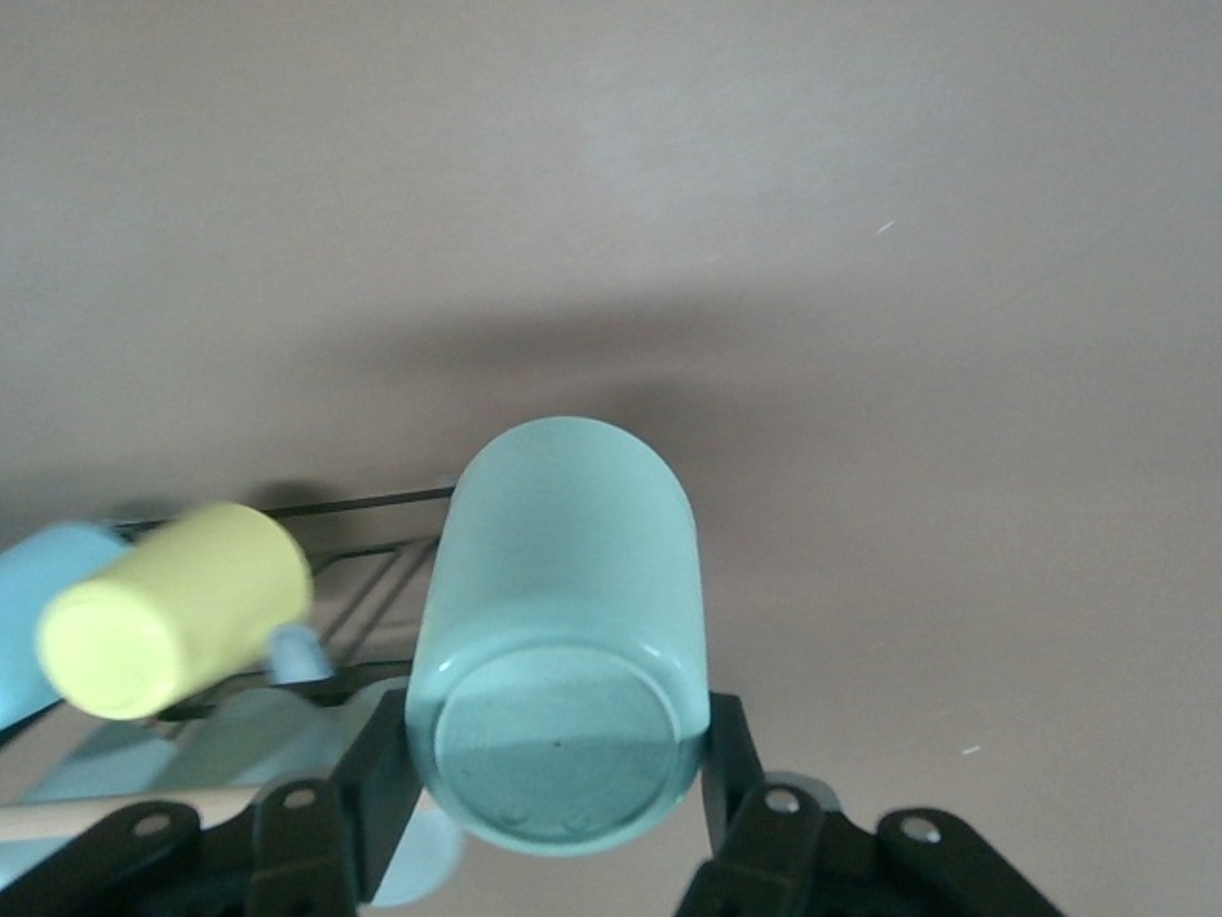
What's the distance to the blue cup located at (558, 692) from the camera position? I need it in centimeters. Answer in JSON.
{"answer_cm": 13.6}
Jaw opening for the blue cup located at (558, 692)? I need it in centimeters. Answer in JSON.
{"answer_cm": 5.8}
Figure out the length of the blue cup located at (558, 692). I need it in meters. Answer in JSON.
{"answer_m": 0.104}
